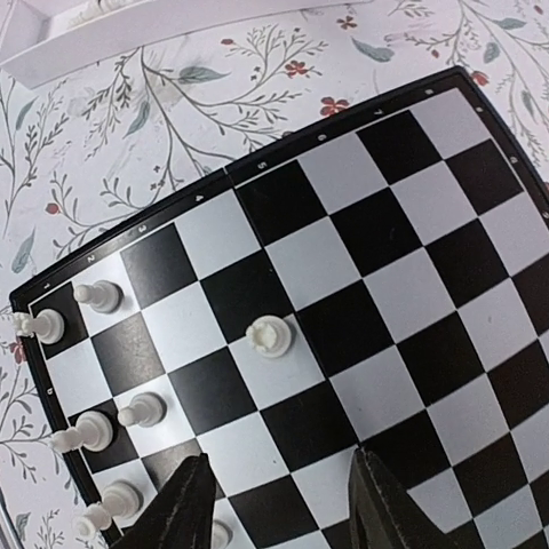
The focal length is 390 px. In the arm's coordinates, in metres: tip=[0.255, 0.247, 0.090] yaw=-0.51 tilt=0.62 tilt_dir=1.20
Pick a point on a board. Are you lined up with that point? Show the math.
Board: pixel (398, 229)
Spot straight below the gripper: (295, 422)
Gap right in the image ≈ 0.049 m
Gap up in the image ≈ 0.082 m
Image right, in the arm's axes = (cos(yaw), sin(yaw)) = (cos(-0.51), sin(-0.51)) = (0.873, -0.488)
Image up, in the arm's axes = (-sin(yaw), cos(yaw)) = (0.488, 0.873)
Move = gap right · image right + gap up · image up = 0.049 · (0.873, -0.488) + 0.082 · (0.488, 0.873) = (0.083, 0.048) m
New position = tip + move = (0.255, 0.247) + (0.083, 0.048) = (0.338, 0.295) m
Length of the move = √(0.083² + 0.048²) = 0.096 m
Lined up (within 0.02 m)? 0.096 ≥ 0.02, so no
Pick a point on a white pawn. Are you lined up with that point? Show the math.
White pawn: pixel (146, 411)
Spot straight below the gripper: (295, 422)
Gap right in the image ≈ -0.065 m
Gap up in the image ≈ 0.005 m
Image right, in the arm's axes = (cos(yaw), sin(yaw)) = (cos(-0.51), sin(-0.51)) = (0.873, -0.488)
Image up, in the arm's axes = (-sin(yaw), cos(yaw)) = (0.488, 0.873)
Move = gap right · image right + gap up · image up = -0.065 · (0.873, -0.488) + 0.005 · (0.488, 0.873) = (-0.054, 0.036) m
New position = tip + move = (0.255, 0.247) + (-0.054, 0.036) = (0.201, 0.283) m
Length of the move = √((-0.054)² + 0.036²) = 0.065 m
Lined up (within 0.02 m)? 0.065 ≥ 0.02, so no
